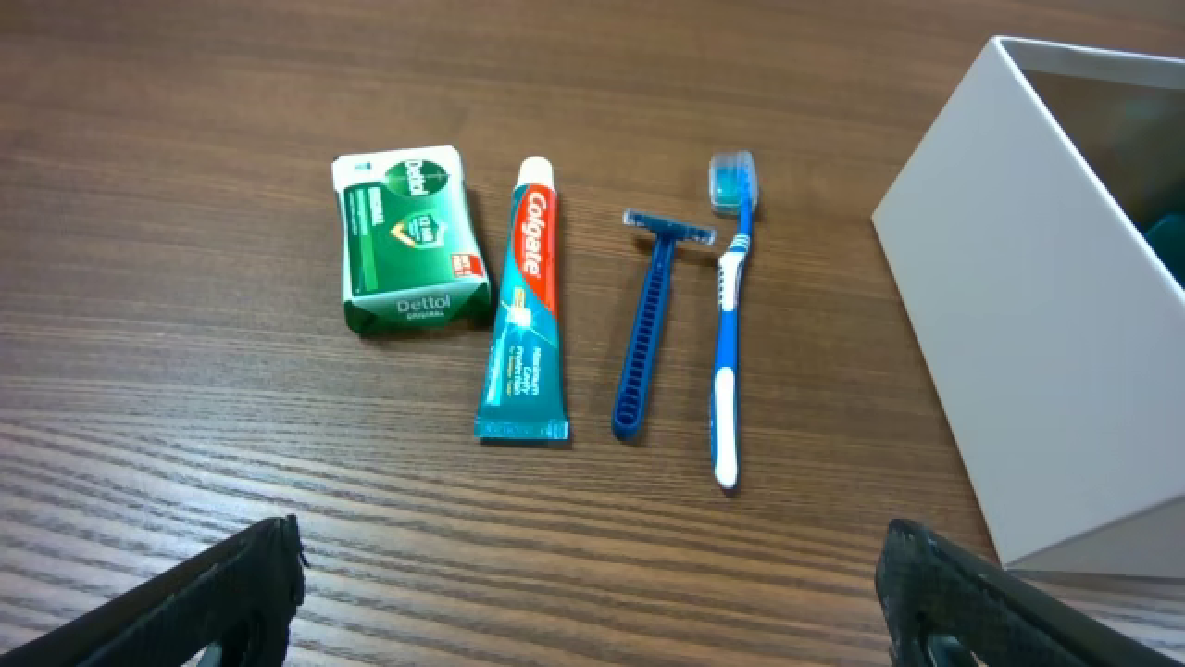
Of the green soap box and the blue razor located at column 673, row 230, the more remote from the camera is the blue razor.
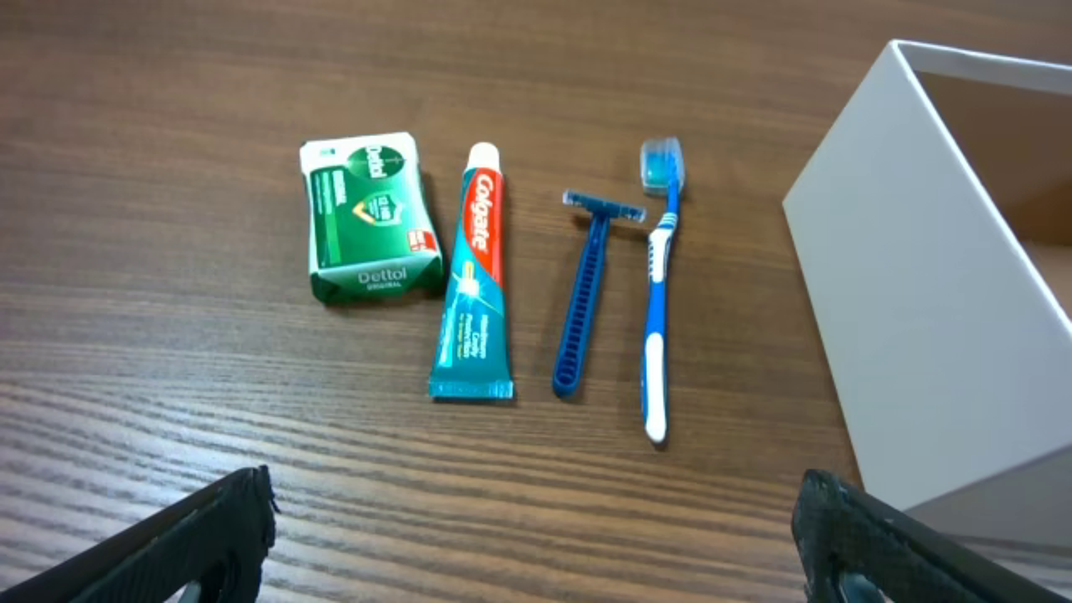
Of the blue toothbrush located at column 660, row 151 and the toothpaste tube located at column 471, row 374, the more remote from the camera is the blue toothbrush.
